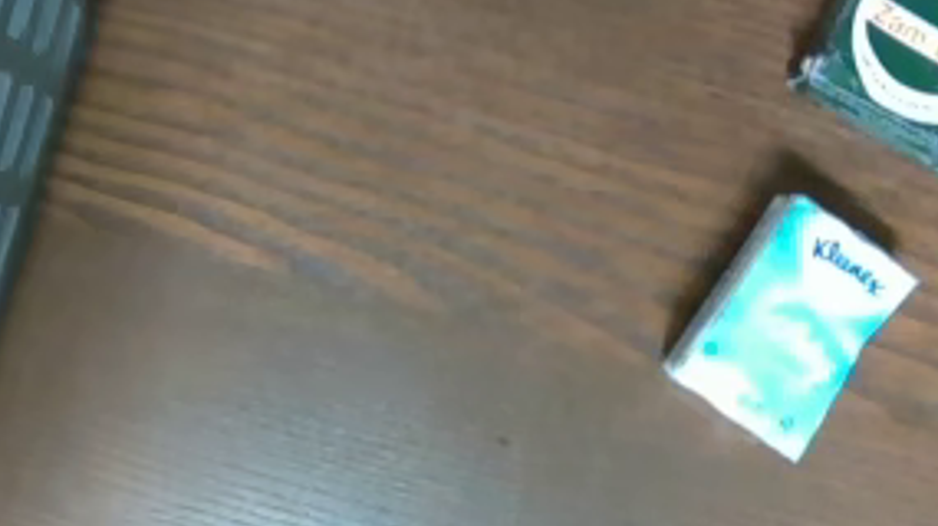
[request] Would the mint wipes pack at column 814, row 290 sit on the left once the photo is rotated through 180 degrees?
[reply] Yes.
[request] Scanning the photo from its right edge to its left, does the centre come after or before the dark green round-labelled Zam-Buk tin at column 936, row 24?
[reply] After.
